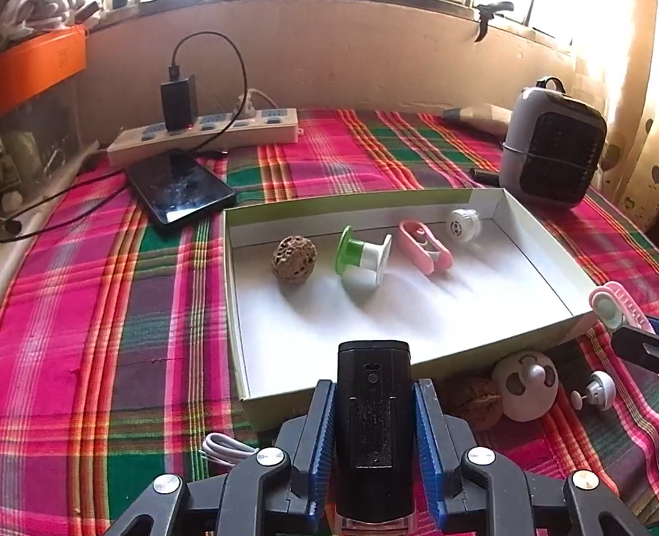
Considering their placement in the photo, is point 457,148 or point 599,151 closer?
point 599,151

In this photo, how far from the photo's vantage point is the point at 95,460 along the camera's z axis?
0.134 metres

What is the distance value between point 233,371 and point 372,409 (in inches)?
4.23

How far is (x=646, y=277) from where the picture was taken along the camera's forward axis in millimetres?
264

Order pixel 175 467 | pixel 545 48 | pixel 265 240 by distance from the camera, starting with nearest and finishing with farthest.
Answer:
pixel 175 467, pixel 265 240, pixel 545 48

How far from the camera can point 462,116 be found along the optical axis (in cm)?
49.5

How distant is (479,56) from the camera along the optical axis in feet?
1.687

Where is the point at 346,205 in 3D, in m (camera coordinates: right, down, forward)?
(0.012, -0.047, 0.258)

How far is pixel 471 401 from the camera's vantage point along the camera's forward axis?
14.9 cm

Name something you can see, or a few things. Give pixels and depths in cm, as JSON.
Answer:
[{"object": "plaid cloth", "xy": [93, 347], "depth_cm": 18.6}, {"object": "green spool", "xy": [364, 260], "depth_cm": 22.1}, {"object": "black block", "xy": [372, 420], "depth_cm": 9.7}, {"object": "pink clip", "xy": [425, 249], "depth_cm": 24.8}, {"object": "small white knob", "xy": [599, 391], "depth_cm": 15.2}, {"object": "shallow box", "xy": [537, 235], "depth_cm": 24.8}]

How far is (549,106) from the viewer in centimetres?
26.3

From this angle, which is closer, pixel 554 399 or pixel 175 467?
pixel 175 467

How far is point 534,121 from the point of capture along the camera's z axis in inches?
10.86

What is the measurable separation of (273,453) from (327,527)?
0.084 meters

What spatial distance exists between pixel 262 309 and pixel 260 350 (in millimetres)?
31

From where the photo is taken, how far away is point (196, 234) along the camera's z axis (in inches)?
10.58

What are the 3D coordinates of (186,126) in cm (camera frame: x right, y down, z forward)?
(-18.6, -18.2, 39.2)

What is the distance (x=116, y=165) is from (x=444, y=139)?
1.483 feet
